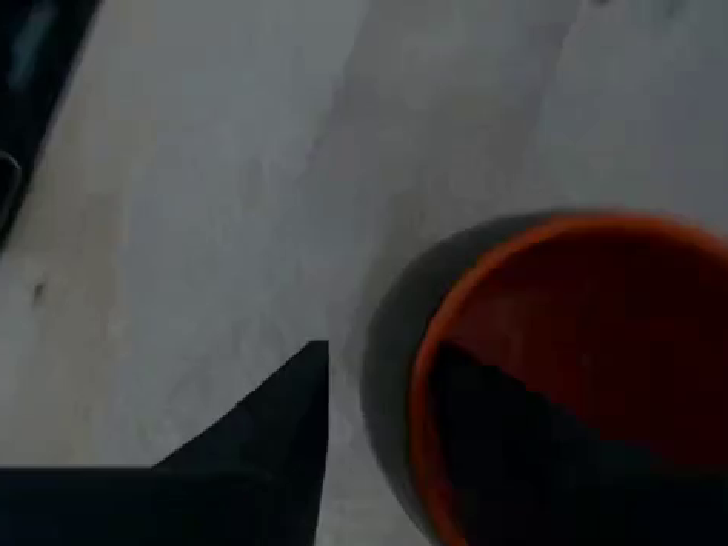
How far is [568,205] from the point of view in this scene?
21.6 cm

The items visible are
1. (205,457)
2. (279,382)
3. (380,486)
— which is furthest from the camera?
(380,486)

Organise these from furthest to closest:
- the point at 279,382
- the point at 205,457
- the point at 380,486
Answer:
the point at 380,486 → the point at 279,382 → the point at 205,457

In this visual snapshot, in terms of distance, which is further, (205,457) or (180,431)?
(180,431)

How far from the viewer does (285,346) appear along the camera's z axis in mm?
210

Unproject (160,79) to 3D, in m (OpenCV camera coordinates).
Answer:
(-0.093, -0.089, 0.222)

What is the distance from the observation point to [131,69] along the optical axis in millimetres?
222

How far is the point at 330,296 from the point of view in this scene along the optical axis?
212 mm

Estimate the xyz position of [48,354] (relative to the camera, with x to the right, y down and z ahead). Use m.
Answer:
(-0.140, 0.036, 0.210)

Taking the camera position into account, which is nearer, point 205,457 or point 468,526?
point 205,457

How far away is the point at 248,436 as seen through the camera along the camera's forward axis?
0.062 meters

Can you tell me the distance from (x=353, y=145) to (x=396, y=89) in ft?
0.102

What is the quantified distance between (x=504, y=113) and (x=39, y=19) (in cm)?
21.6

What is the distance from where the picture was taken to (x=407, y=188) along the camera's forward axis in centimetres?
21.7

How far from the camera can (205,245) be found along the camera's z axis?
0.214 metres

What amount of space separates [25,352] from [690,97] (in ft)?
1.013

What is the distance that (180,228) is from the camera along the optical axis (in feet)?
0.706

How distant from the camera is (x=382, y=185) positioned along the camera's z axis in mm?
217

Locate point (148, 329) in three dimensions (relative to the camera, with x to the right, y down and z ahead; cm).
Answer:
(-9.4, 2.5, 21.1)

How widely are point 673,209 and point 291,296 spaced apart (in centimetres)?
16.4

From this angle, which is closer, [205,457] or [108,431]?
[205,457]

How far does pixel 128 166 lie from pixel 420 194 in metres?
0.131

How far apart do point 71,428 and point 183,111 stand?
149mm
